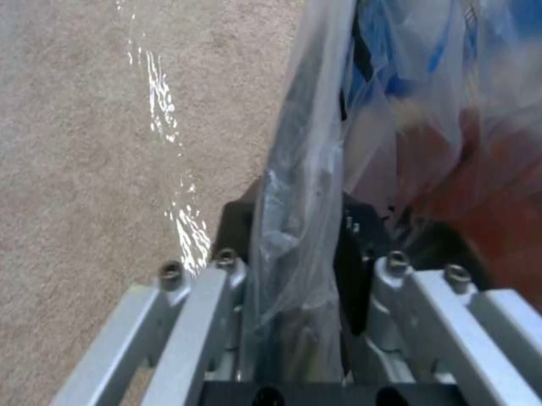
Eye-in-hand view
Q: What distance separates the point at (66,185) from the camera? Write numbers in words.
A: thirty-three centimetres
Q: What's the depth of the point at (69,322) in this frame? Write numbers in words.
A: thirty centimetres
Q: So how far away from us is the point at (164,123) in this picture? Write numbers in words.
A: thirty-six centimetres
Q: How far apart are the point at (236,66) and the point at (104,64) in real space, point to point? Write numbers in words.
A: eighteen centimetres
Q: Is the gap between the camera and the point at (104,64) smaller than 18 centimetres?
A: no
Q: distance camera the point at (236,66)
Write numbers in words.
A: thirty-eight centimetres
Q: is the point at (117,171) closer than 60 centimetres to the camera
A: yes
